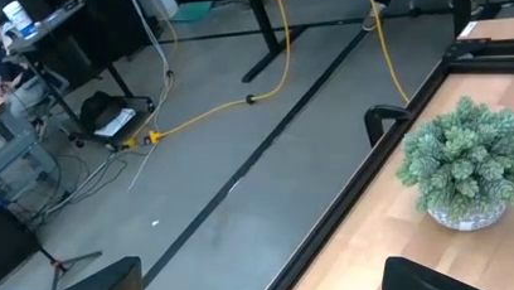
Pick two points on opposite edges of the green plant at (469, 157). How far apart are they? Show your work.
Actual span ~ 11.8 cm
Opposite edges: (442, 115), (500, 204)
Apparent span = sqrt((500 - 442)**2 + (204 - 115)**2) = 106 px
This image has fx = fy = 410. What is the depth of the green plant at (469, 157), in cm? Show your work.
Distance = focal length * actual span / apparent span = 410 * 11.8 / 106 = 45.6 cm
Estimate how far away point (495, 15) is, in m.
2.246
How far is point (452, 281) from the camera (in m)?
0.086
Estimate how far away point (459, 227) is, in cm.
50.1
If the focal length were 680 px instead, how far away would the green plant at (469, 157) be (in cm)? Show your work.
Distance = focal length * actual span / apparent span = 680 * 11.8 / 106 = 75.7 cm
